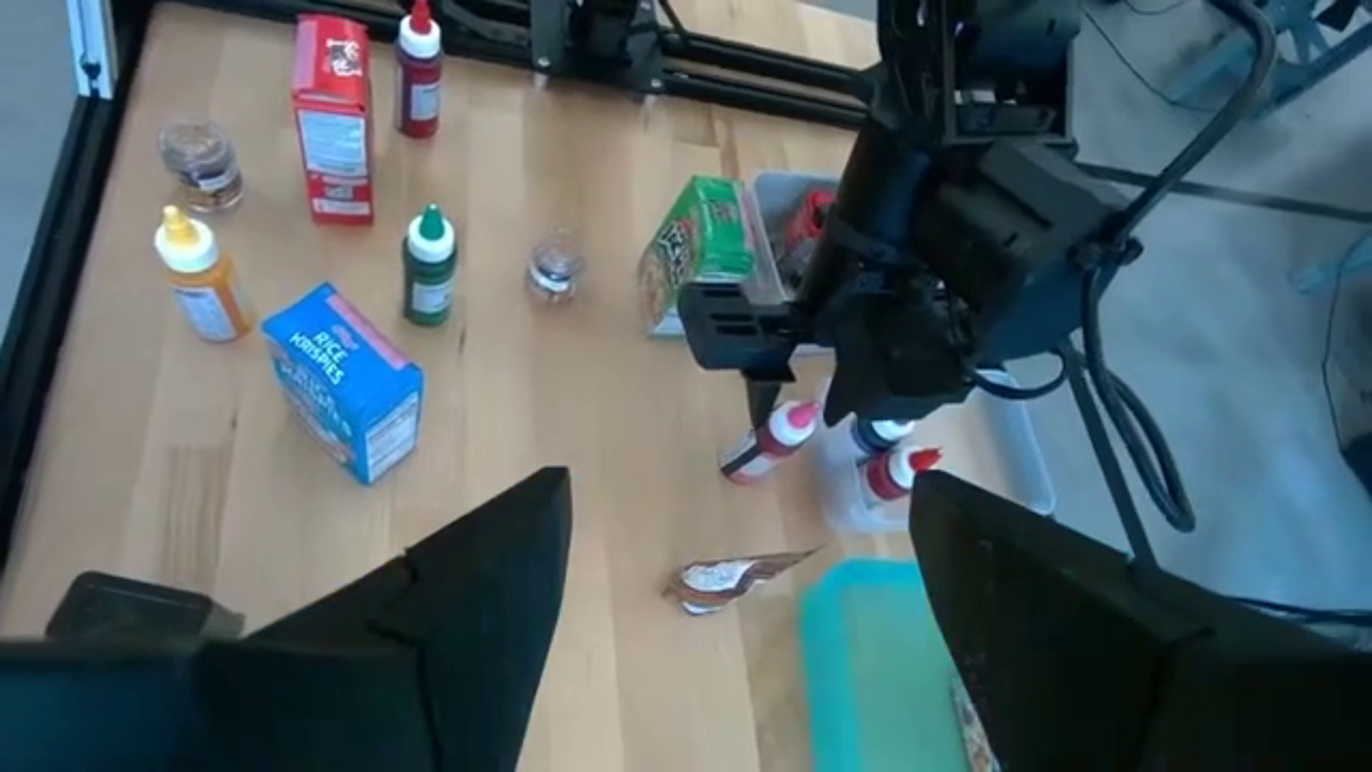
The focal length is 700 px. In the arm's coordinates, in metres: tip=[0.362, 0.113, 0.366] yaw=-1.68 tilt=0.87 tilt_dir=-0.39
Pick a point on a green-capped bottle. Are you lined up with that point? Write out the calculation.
Green-capped bottle: pixel (431, 236)
Spot straight below the gripper: (510, 673)
Error right in the picture ≈ -0.085 m
Error up in the picture ≈ 0.240 m
Picture right, in the arm's axes = (cos(yaw), sin(yaw)) = (cos(-1.68), sin(-1.68)) = (-0.109, -0.994)
Picture up, in the arm's axes = (-sin(yaw), cos(yaw)) = (0.994, -0.109)
Move = error right · picture right + error up · picture up = -0.085 · (-0.109, -0.994) + 0.240 · (0.994, -0.109) = (0.248, 0.058) m
New position = tip + move = (0.362, 0.113) + (0.248, 0.058) = (0.610, 0.171) m
Distance to move = √(0.248² + 0.058²) = 0.255 m
Lined up (within 0.02 m)? 0.255 ≥ 0.02, so no
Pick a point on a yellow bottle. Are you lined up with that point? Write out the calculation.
Yellow bottle: pixel (211, 299)
Spot straight below the gripper: (510, 673)
Error right in the picture ≈ -0.202 m
Error up in the picture ≈ 0.195 m
Picture right, in the arm's axes = (cos(yaw), sin(yaw)) = (cos(-1.68), sin(-1.68)) = (-0.109, -0.994)
Picture up, in the arm's axes = (-sin(yaw), cos(yaw)) = (0.994, -0.109)
Move = error right · picture right + error up · picture up = -0.202 · (-0.109, -0.994) + 0.195 · (0.994, -0.109) = (0.216, 0.180) m
New position = tip + move = (0.362, 0.113) + (0.216, 0.180) = (0.578, 0.293) m
Distance to move = √(0.216² + 0.180²) = 0.281 m
Lined up (within 0.02 m)? 0.281 ≥ 0.02, so no
